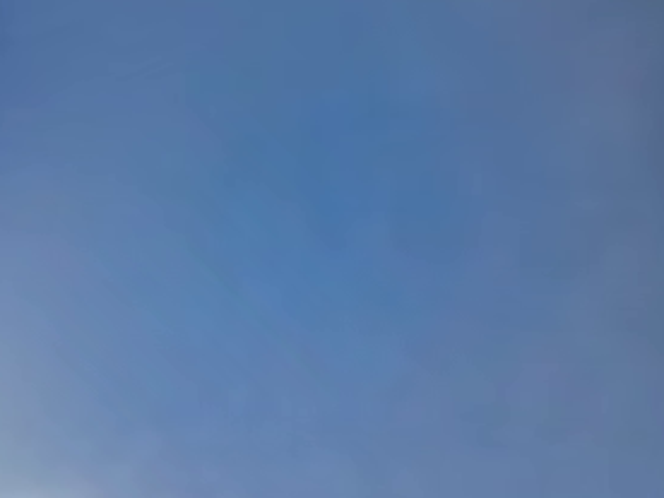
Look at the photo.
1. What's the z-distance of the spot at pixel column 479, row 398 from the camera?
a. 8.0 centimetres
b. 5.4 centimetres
b. 5.4 centimetres
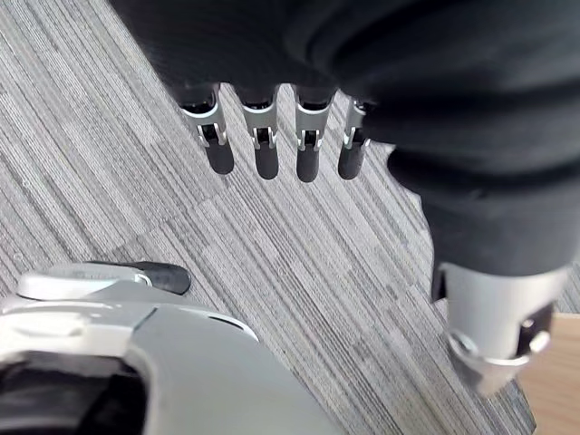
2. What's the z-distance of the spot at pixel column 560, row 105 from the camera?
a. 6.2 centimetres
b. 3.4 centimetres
b. 3.4 centimetres
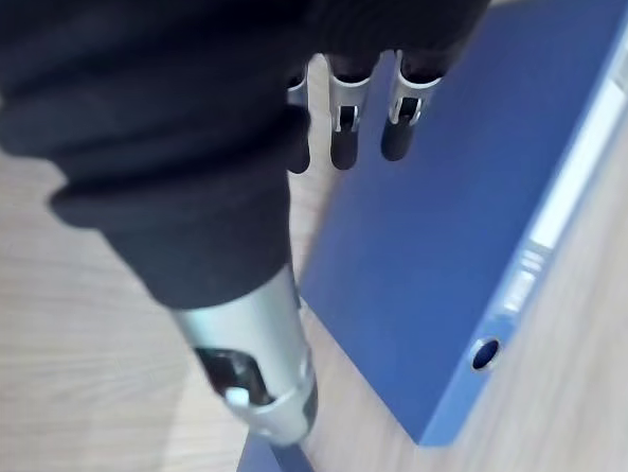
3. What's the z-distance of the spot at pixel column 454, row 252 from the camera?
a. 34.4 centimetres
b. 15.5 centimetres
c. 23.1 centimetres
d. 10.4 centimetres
c. 23.1 centimetres
